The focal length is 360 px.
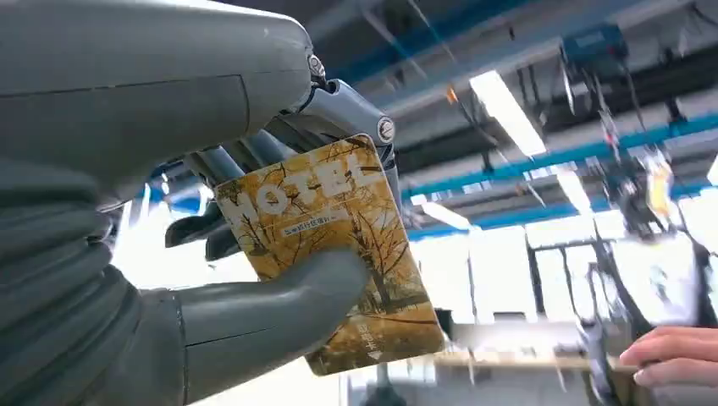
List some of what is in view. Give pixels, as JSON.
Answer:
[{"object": "yellow hotel card", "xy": [391, 264]}]

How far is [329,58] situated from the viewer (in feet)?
8.81
